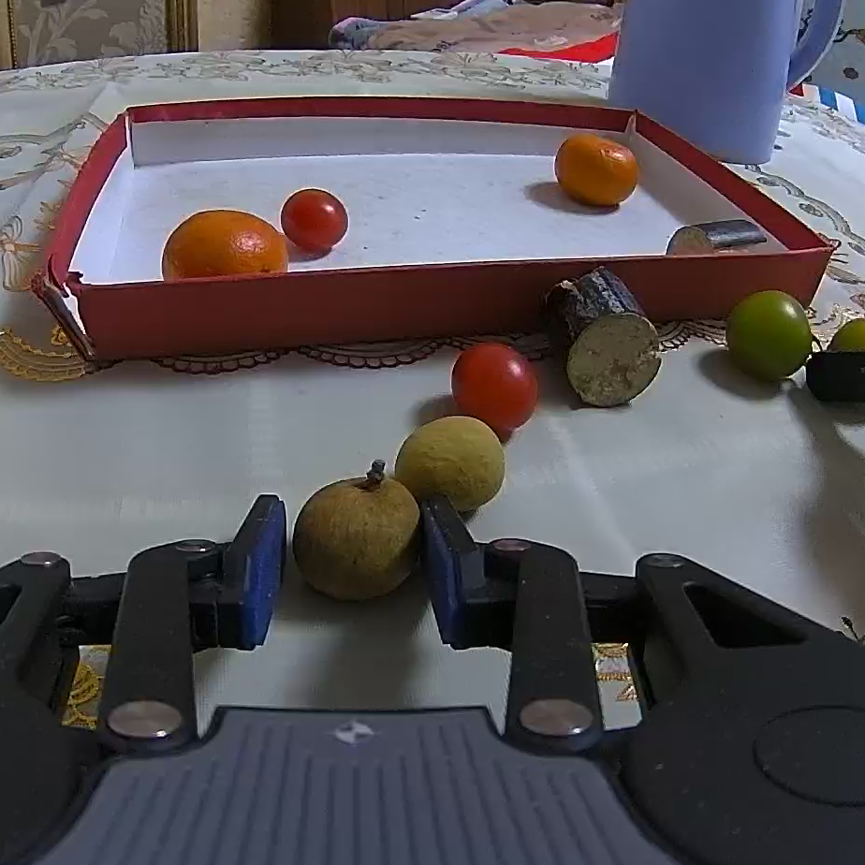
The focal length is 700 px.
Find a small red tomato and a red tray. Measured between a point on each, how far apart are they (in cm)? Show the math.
Small red tomato: pixel (496, 387), depth ≈ 20.0 cm
Red tray: pixel (464, 227), depth ≈ 32.1 cm
Gap in the image plane ≈ 6.8 cm
Depth gap = 32.1 − 20.0 = 12.1 cm
Straight-line distance = √(gap in the image plane² + depth gap²) = √(6.8² + 12.1²) = 13.9 cm
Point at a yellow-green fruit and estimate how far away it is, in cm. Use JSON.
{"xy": [454, 459], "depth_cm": 17.1}
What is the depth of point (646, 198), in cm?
37.0
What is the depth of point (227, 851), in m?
0.043
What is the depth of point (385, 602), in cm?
15.1
